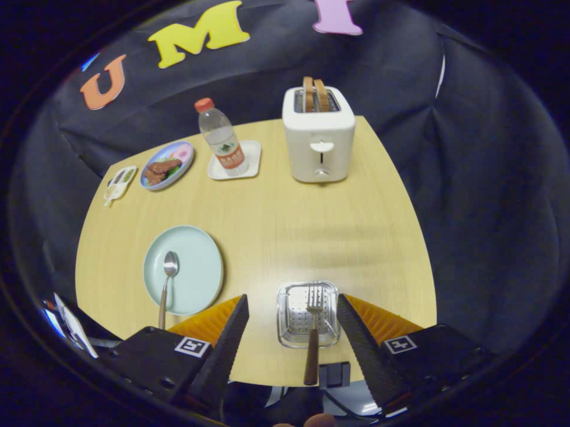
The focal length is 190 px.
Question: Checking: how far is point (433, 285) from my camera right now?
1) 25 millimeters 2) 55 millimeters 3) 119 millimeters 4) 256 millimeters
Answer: 4)

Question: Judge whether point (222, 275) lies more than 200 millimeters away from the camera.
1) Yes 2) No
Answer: 1)

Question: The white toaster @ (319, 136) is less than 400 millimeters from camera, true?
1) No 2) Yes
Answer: 2)

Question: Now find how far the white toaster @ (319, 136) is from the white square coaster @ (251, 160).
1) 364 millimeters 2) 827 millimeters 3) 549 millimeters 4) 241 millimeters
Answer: 4)

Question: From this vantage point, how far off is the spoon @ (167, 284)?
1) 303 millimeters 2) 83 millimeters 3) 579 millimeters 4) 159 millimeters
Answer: 1)

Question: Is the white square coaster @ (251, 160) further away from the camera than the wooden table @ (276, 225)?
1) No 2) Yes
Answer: 2)

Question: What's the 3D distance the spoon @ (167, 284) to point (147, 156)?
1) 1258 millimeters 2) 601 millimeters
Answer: 2)

